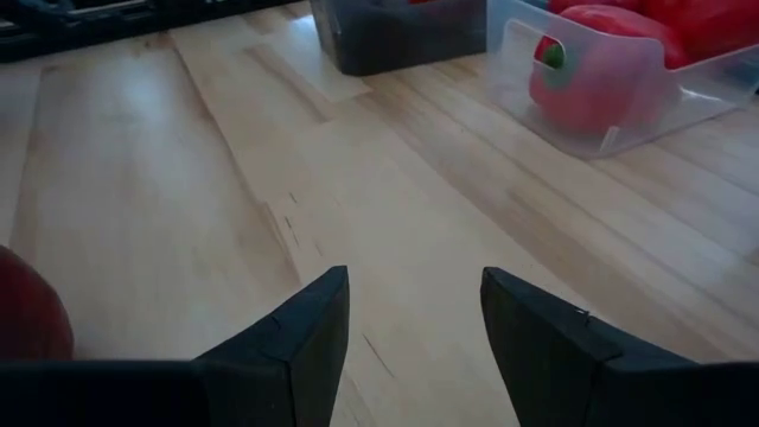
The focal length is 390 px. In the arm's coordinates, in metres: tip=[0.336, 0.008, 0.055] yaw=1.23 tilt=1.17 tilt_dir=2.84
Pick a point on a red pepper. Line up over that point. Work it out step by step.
Red pepper: at (715, 24)
Where the gripper would land: (423, 385)
Gap right in the picture ~ 0.189 m
Gap up in the picture ~ 0.182 m
Picture right, in the arm's axes = (cos(yaw), sin(yaw)) = (cos(1.23), sin(1.23)) = (0.334, 0.942)
Picture up, in the arm's axes = (-sin(yaw), cos(yaw)) = (-0.942, 0.334)
Move = gap right * picture right + gap up * picture up = 0.189 * (0.334, 0.942) + 0.182 * (-0.942, 0.334) = (-0.108, 0.239) m
Target = tip + move = (0.336, 0.008) + (-0.108, 0.239) = (0.228, 0.247) m
Distance to move = sqrt((-0.108)**2 + 0.239**2) = 0.262 m
Lined up to begin with (within 0.02 m)? 0.262 >= 0.02, so no
